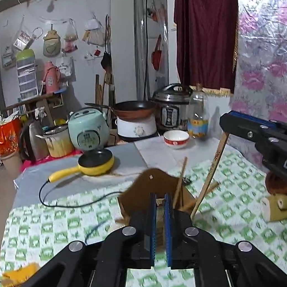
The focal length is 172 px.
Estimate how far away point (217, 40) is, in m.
0.720
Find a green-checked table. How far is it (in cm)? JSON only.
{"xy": [243, 216], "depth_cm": 43.6}
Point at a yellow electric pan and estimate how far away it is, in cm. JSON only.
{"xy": [95, 163], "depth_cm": 63.8}
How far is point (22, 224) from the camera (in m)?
0.386
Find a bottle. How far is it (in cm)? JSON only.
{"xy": [197, 118], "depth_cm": 82.8}
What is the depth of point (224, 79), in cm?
71.4
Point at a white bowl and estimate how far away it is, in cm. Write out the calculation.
Location: (176, 139)
Edge pixels: (164, 139), (189, 139)
Size in pixels = 189 - 164 = 25 px
Real size ≈ 11.4 cm
Distance = focal length × real size / size in pixels = 172 × 11.4 / 25 = 78.4 cm
